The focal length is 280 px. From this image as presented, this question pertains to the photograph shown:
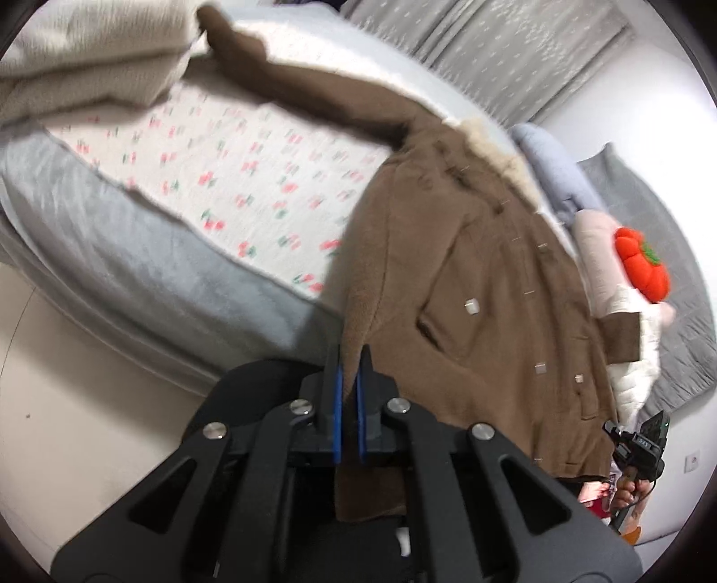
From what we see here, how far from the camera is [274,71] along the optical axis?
238 millimetres

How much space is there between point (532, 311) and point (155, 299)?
37.8cm

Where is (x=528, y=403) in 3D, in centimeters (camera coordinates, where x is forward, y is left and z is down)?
(22.0, -18.1, 11.6)

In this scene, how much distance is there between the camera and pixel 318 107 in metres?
0.28

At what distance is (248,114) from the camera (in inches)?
9.25

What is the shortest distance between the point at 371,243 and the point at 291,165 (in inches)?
4.36

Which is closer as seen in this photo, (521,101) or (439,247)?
(439,247)

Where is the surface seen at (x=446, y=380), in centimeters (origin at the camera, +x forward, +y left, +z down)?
(17.9, -6.8, 6.4)

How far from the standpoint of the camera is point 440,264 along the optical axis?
227 mm

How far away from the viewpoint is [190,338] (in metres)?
0.17

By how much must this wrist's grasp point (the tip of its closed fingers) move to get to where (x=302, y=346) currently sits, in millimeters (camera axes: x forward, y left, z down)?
(56, 33, 5)

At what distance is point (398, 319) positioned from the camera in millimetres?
183

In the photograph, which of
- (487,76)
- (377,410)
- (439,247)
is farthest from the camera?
(487,76)

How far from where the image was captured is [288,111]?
0.877 ft

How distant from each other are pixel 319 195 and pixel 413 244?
0.298 ft

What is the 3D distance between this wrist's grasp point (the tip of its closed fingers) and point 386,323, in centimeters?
5.3

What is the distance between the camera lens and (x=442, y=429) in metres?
0.07

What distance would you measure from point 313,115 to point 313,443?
1.102ft

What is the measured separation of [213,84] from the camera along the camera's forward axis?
233 millimetres

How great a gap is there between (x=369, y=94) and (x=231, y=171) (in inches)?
10.22

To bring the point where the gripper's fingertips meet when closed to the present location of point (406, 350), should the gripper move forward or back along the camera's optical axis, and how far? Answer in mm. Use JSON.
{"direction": "forward", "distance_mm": 44}

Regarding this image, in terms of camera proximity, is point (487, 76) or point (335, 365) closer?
point (335, 365)

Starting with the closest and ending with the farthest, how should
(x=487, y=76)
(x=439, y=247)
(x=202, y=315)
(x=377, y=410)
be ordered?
(x=377, y=410) → (x=202, y=315) → (x=439, y=247) → (x=487, y=76)

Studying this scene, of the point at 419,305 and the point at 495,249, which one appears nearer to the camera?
the point at 419,305

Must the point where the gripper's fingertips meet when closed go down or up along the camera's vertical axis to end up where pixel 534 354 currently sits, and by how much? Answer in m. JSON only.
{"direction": "down", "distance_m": 0.039}

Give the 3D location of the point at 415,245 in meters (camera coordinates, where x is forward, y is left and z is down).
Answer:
(0.221, -0.053, -0.036)

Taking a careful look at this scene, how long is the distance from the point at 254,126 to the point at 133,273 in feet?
0.60
